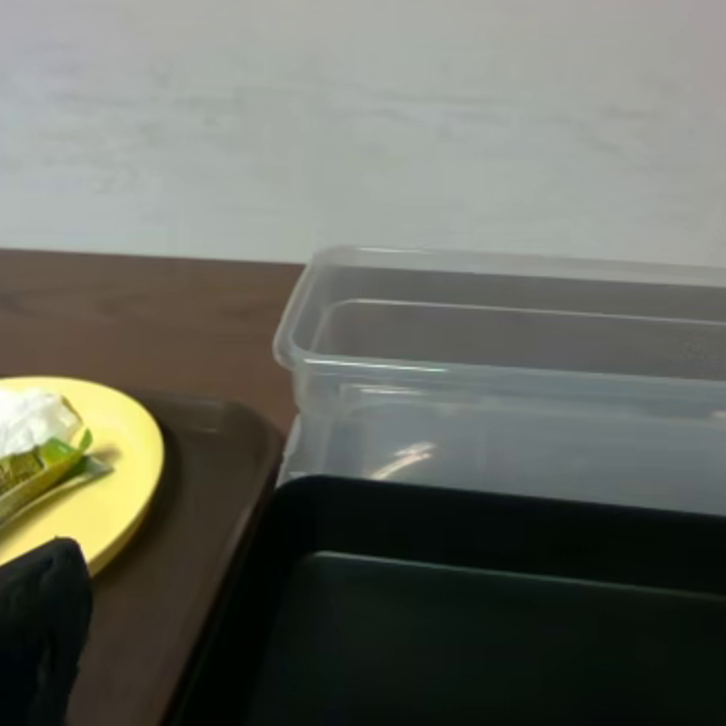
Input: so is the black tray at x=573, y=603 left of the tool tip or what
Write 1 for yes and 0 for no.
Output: 0
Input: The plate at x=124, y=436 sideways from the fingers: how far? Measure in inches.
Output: Left by 6.1 inches
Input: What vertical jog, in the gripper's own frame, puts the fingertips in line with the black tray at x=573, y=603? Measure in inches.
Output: Down by 6.0 inches
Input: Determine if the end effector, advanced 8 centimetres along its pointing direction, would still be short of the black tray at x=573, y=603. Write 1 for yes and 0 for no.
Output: 1
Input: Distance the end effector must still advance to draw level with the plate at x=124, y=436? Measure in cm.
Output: 23.7 centimetres
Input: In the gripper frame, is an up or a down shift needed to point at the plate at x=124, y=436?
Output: Down
